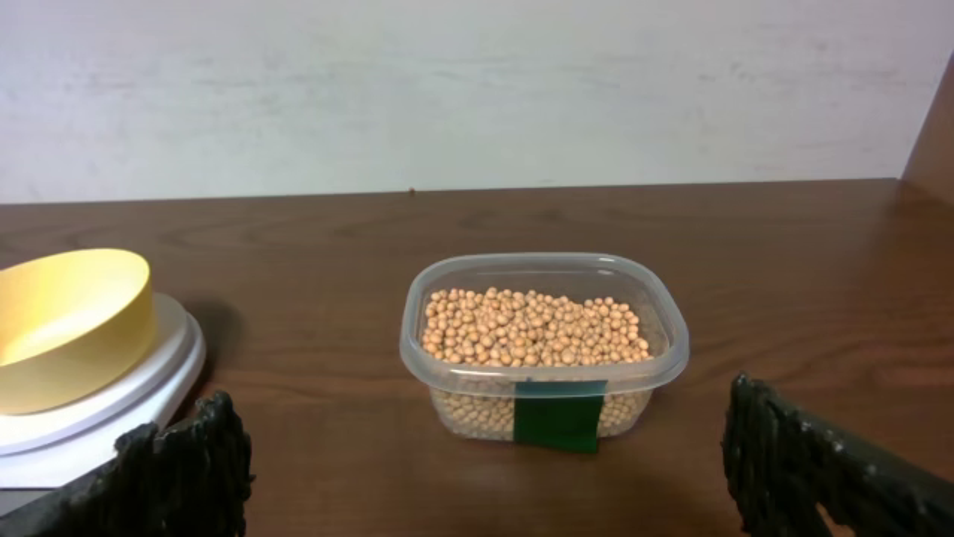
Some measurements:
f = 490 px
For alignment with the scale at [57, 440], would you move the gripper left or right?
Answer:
left
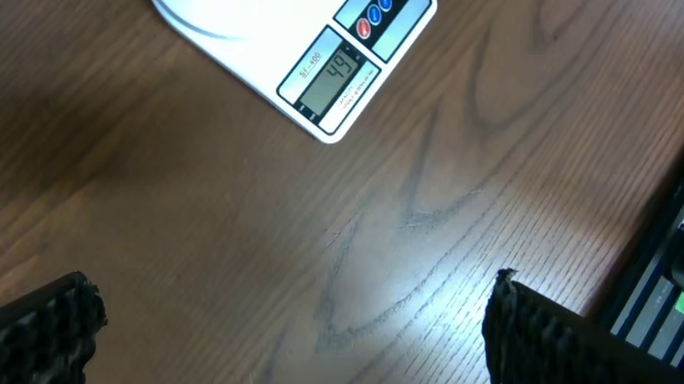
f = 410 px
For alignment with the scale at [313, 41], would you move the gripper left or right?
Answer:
right
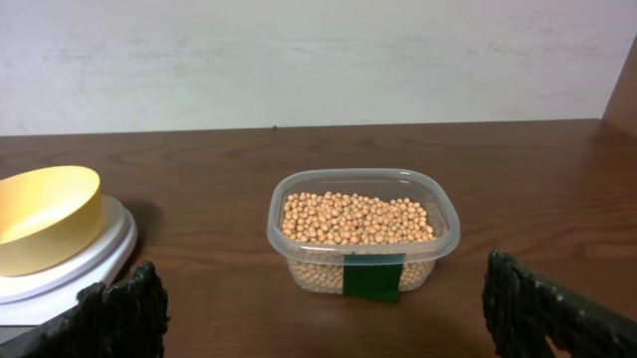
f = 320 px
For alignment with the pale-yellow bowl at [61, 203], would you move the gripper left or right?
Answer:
left
